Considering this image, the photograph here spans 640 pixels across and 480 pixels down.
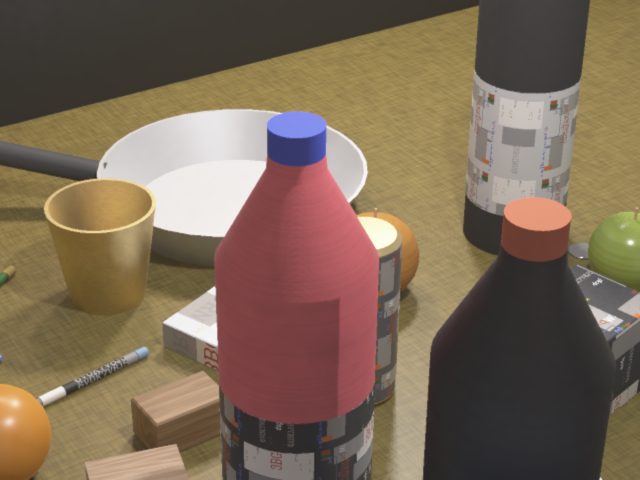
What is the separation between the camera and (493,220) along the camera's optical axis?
1.154 metres

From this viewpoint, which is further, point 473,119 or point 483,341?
point 473,119

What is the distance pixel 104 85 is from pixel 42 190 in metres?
0.199

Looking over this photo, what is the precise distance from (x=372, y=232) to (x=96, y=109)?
22.03 inches

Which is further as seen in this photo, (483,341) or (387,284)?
(387,284)

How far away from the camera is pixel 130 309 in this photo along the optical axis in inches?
43.01

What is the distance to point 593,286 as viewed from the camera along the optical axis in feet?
3.242

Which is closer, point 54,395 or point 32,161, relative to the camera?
point 54,395

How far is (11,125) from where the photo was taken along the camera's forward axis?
54.22 inches

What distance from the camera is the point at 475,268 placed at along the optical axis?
1151mm

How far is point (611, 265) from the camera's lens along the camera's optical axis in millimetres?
1089

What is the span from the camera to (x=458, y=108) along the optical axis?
1420 mm

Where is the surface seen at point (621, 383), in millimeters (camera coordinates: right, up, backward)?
(217, -103, -974)

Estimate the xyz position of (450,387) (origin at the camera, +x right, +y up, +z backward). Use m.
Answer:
(0.060, -0.068, -0.626)

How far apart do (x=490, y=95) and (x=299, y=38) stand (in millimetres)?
477

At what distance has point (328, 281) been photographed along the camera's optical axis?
2.255 ft

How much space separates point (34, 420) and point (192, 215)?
365 mm

